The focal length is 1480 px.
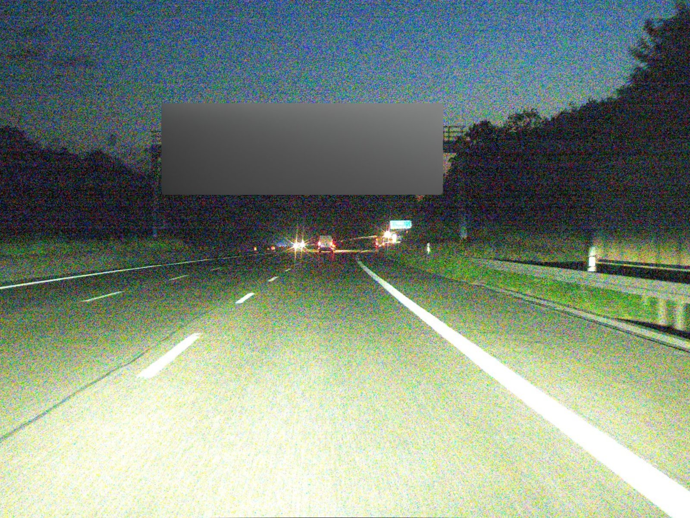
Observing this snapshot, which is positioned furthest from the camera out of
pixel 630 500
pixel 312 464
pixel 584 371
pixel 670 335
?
pixel 670 335

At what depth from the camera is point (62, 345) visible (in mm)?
20187

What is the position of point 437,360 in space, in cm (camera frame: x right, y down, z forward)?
(115, 126, 1854)

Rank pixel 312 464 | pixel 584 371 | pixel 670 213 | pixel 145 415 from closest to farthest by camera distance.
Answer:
pixel 312 464 → pixel 145 415 → pixel 584 371 → pixel 670 213

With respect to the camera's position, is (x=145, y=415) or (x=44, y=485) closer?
(x=44, y=485)

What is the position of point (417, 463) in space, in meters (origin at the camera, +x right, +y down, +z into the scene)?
(0.49, 1.38, 10.04)

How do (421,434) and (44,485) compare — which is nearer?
(44,485)

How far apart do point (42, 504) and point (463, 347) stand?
12397mm

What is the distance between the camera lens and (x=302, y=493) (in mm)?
8804

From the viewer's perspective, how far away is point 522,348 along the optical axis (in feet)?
67.4

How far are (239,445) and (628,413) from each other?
13.0ft

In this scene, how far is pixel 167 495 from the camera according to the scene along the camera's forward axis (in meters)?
8.71

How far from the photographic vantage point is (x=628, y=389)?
50.0 ft

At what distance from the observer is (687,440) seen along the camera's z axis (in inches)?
448

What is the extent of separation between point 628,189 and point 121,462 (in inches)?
1152

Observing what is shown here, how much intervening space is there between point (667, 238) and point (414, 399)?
20.5m

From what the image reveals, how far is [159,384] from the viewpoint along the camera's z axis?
49.5ft

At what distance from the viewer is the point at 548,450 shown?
10.8 m

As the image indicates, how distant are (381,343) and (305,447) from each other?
10454 mm

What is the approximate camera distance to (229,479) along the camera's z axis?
9.32 metres

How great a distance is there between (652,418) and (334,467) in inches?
154

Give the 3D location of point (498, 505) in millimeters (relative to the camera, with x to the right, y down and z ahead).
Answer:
(886, 1416, 8564)

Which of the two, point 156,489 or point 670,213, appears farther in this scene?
point 670,213
